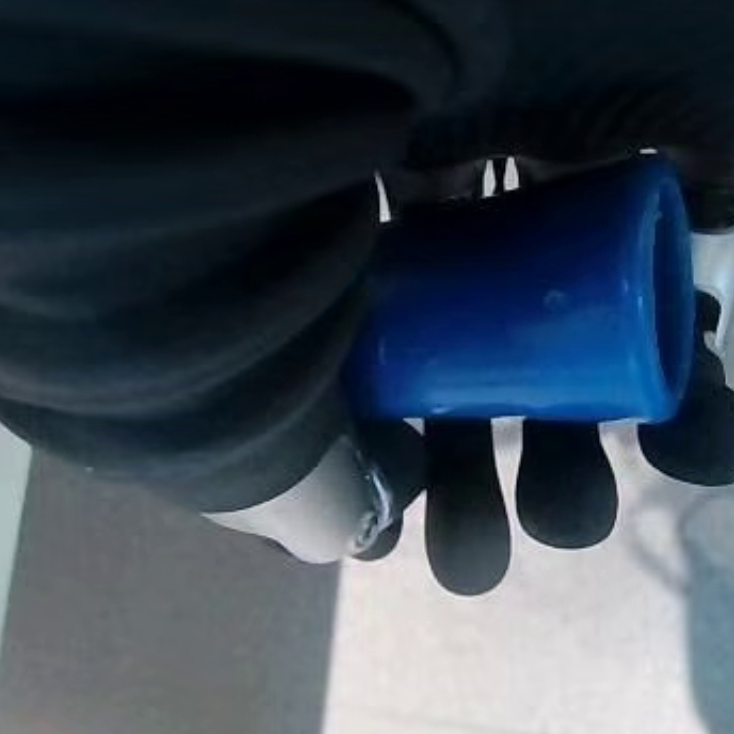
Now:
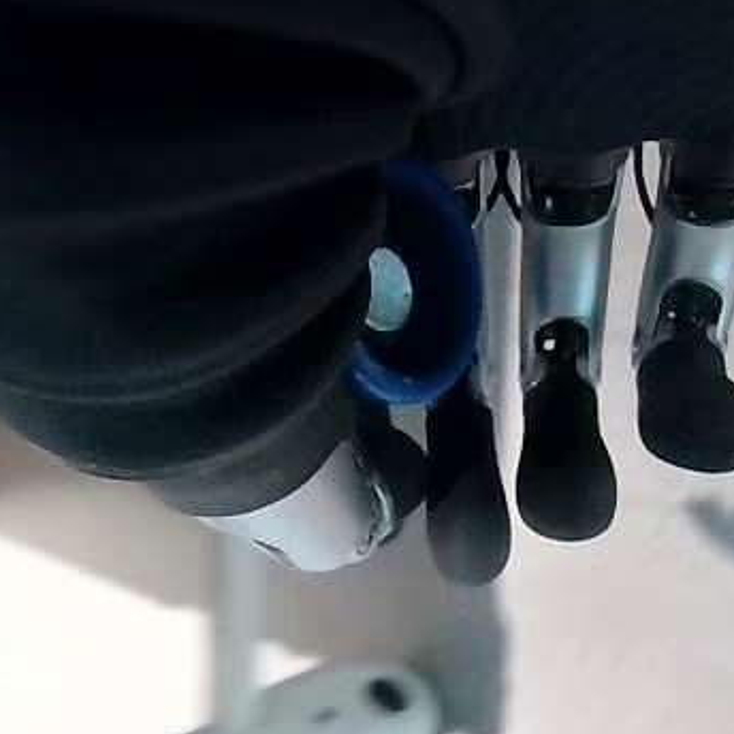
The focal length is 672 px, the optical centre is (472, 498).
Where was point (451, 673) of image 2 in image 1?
out of view
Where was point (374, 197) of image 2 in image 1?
on the gripper
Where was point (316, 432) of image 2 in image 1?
on the gripper
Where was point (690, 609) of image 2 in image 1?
out of view
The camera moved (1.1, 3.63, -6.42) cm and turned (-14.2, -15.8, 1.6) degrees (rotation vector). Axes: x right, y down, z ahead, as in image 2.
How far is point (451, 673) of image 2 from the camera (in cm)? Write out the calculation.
Same point in image 1: out of view, so can't triangulate
Depth: about 60.2 cm
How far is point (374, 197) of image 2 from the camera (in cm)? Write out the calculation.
Same point in image 1: it moves with the camera, so can't triangulate
Depth: about 6.4 cm
